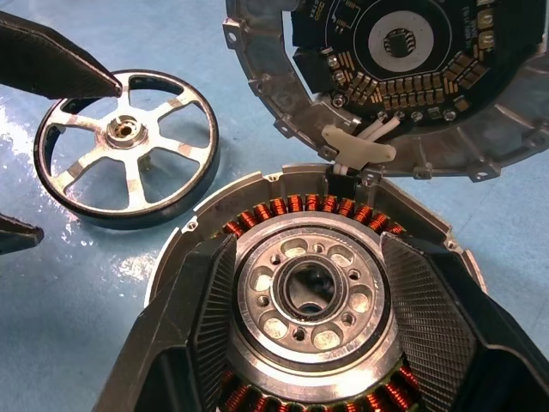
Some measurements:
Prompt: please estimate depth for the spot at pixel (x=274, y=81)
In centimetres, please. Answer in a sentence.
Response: In camera coordinates, the spot at pixel (x=274, y=81) has a depth of 10.6 cm.

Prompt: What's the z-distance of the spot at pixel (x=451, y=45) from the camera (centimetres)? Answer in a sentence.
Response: Relative to the camera, the spot at pixel (x=451, y=45) sits at a depth of 8.1 cm.

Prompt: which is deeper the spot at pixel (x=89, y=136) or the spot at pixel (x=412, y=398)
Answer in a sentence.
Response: Comparing the spot at pixel (x=412, y=398) and the spot at pixel (x=89, y=136), the more distant object is the spot at pixel (x=89, y=136).

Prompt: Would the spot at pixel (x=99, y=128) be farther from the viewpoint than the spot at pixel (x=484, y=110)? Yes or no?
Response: Yes.

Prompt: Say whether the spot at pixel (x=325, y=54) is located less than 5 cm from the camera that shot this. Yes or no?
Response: No.

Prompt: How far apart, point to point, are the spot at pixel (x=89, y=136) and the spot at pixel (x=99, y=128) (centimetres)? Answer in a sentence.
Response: The Euclidean distance from the spot at pixel (x=89, y=136) to the spot at pixel (x=99, y=128) measures 5.8 cm.

